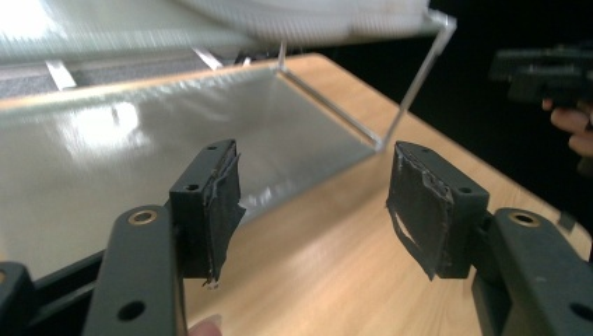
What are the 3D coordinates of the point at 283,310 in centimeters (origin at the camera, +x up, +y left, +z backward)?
(-12.4, 1.2, -26.4)

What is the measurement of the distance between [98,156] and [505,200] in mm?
568

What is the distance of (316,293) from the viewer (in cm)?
28.4

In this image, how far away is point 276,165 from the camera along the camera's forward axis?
390mm

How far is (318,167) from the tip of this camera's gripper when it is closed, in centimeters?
30.2

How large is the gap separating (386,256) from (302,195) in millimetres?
118

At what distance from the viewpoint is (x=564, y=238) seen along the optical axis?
62 mm

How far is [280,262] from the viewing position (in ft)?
0.973

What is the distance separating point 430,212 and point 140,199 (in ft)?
0.959

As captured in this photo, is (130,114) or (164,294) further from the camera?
(130,114)

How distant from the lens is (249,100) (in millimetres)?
485

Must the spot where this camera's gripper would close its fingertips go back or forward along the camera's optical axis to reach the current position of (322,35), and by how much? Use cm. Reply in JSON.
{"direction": "forward", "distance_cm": 12.6}

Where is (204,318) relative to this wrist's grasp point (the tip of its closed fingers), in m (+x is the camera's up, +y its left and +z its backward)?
(-0.126, 0.079, -0.136)

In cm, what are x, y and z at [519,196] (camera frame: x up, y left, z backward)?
(-4.7, -36.6, -49.5)

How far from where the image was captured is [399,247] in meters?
0.349

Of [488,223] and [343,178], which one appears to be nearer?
[488,223]

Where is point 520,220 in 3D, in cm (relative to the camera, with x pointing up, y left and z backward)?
(-1.2, -5.1, -6.9)

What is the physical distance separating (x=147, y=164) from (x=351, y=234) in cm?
24.2

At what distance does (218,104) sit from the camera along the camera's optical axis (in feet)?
1.492

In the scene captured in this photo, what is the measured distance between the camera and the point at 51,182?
291 millimetres

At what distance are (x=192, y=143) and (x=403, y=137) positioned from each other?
35.3cm

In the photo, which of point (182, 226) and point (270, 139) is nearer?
point (182, 226)

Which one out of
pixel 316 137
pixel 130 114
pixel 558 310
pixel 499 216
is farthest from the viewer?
pixel 316 137

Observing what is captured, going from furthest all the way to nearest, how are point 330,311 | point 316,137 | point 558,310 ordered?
1. point 316,137
2. point 330,311
3. point 558,310

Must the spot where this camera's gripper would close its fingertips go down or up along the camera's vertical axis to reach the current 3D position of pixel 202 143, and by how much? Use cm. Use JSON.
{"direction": "up", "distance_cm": 2.7}

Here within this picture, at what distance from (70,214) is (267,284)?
19.0 centimetres

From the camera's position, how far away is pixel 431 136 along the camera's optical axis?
56.2 cm
